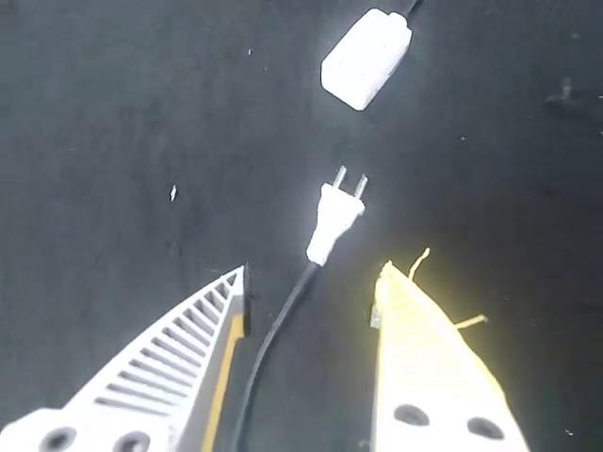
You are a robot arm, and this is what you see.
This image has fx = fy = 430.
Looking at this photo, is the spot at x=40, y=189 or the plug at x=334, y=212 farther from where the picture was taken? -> the spot at x=40, y=189
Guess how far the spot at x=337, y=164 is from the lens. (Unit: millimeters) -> 244 mm
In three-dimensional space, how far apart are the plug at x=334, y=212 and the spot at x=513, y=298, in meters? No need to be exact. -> 0.10 m
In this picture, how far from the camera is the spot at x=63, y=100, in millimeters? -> 281 mm
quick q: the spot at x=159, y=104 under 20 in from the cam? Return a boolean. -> true
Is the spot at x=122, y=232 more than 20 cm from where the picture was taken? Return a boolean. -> true
